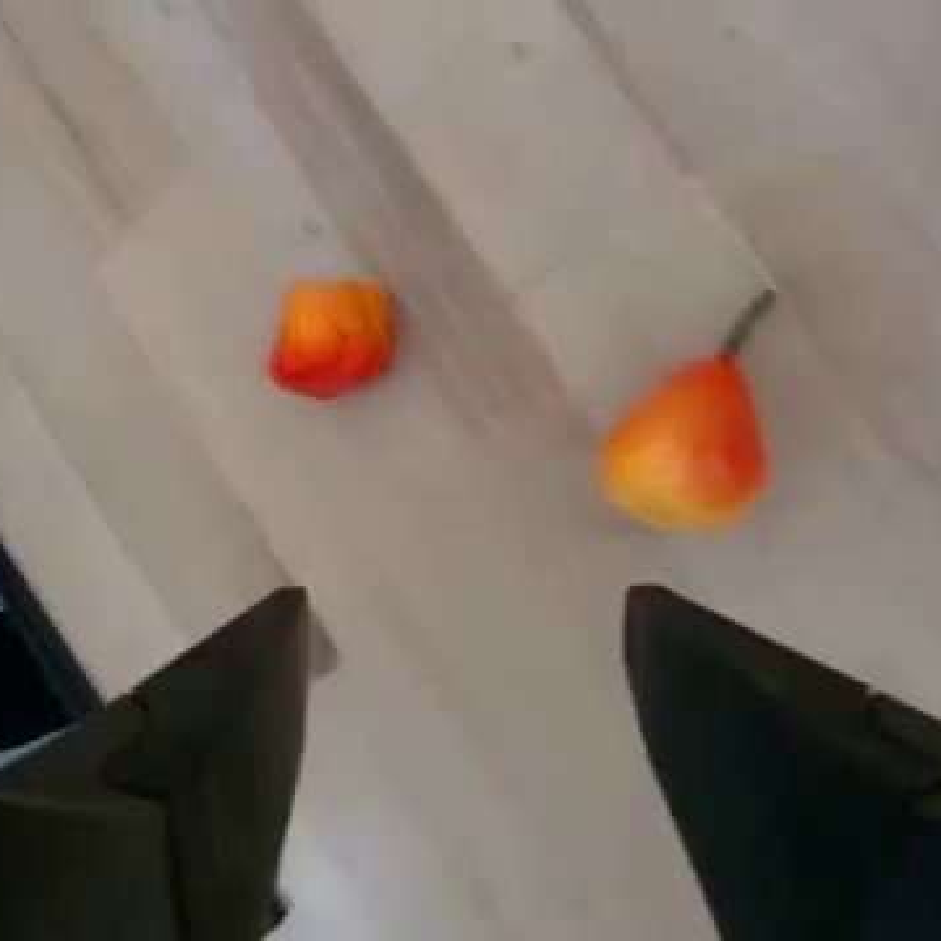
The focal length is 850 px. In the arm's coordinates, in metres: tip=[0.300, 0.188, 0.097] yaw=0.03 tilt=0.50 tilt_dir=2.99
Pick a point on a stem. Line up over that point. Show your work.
Stem: at (764, 301)
Spot straight below the gripper: (605, 482)
Offset right in the picture ≈ 0.023 m
Offset up in the picture ≈ 0.035 m
Picture right, in the arm's axes = (cos(yaw), sin(yaw)) = (cos(0.03), sin(0.03)) = (1.000, 0.030)
Picture up, in the arm's axes = (-sin(yaw), cos(yaw)) = (-0.030, 1.000)
Move = offset right * picture right + offset up * picture up = 0.023 * (1.000, 0.030) + 0.035 * (-0.030, 1.000) = (0.022, 0.036) m
New position = tip + move = (0.300, 0.188) + (0.022, 0.036) = (0.322, 0.224) m
Distance to move = sqrt(0.022^2 + 0.036^2) = 0.042 m
Already lined up (within 0.02 m)? 0.042 >= 0.02, so no
